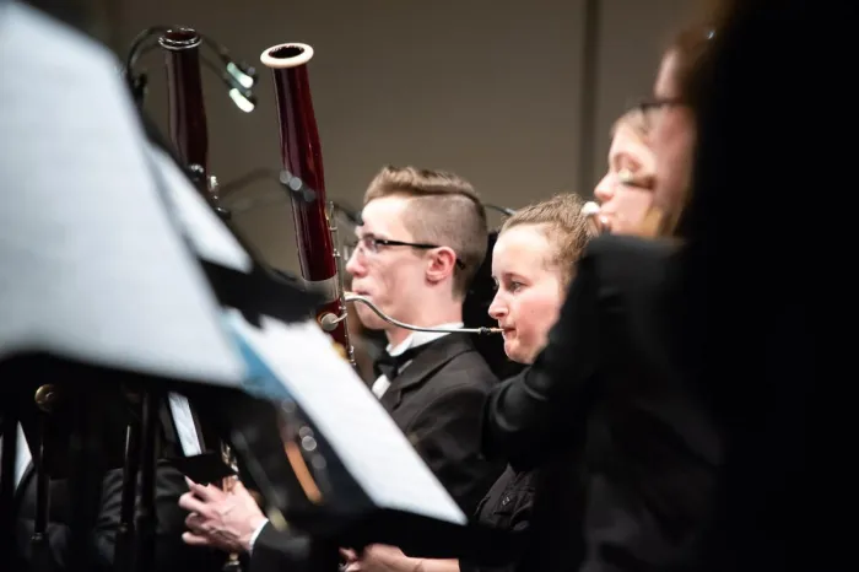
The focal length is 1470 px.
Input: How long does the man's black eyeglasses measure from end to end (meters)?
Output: 0.17
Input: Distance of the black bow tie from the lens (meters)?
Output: 2.27
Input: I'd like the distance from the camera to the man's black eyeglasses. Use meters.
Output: 2.26
